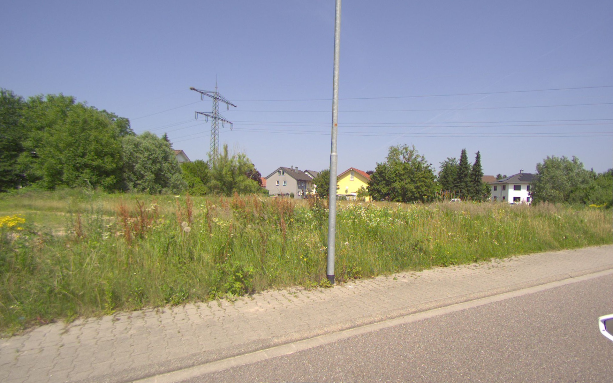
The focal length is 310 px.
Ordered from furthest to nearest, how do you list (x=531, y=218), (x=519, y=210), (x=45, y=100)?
(x=45, y=100)
(x=519, y=210)
(x=531, y=218)

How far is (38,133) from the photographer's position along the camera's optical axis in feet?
106

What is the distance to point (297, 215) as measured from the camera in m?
7.24

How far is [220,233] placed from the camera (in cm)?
507

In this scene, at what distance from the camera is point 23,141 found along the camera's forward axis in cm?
3267

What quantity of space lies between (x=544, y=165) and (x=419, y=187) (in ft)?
64.5

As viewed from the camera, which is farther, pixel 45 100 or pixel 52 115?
pixel 45 100

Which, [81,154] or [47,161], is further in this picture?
[81,154]

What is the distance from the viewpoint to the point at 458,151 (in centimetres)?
7570

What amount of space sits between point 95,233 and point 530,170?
2487 inches

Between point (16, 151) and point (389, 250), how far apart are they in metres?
43.9

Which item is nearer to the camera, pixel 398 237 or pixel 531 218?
pixel 398 237

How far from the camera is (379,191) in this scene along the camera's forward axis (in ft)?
213

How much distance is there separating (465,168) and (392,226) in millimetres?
76358

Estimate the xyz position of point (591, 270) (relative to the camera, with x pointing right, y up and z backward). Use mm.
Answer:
(5557, -1445, -6185)

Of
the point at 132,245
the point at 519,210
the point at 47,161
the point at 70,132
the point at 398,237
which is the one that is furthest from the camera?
the point at 70,132

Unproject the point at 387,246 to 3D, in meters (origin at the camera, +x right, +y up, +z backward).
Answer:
(1.58, -1.02, -6.32)

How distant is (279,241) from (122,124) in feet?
171

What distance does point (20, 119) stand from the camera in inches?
1284

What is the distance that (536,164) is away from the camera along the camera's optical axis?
5050 centimetres

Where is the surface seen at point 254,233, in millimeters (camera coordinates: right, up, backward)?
(-948, -668, -5516)

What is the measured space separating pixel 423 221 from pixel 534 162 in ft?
183

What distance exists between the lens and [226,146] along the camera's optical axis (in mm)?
64306
